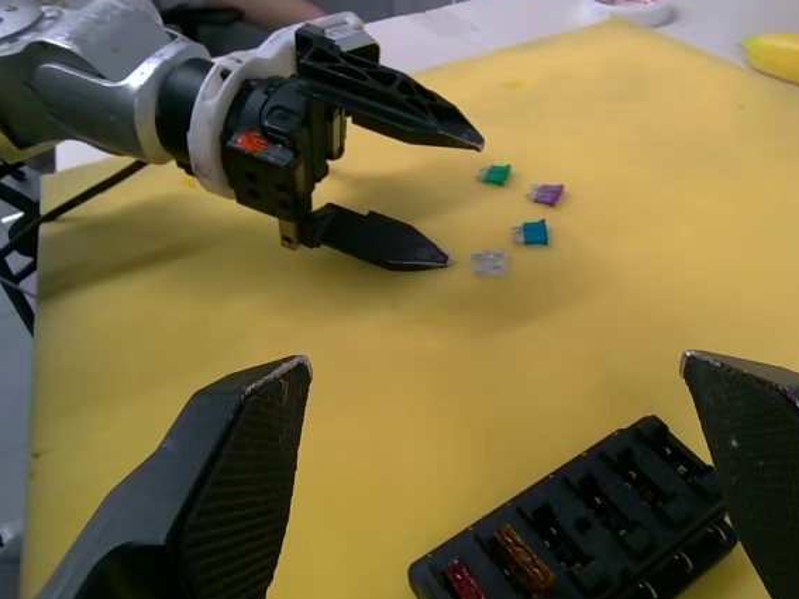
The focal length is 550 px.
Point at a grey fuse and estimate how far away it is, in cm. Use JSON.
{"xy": [489, 264], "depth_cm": 28.5}
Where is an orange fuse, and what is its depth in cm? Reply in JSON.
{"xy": [522, 560], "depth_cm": 14.4}
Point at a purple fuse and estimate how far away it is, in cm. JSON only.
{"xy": [547, 196], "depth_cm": 32.3}
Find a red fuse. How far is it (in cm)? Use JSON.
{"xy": [469, 596], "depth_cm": 14.0}
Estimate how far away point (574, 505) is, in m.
0.159
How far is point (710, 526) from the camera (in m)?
0.159
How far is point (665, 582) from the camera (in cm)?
15.6
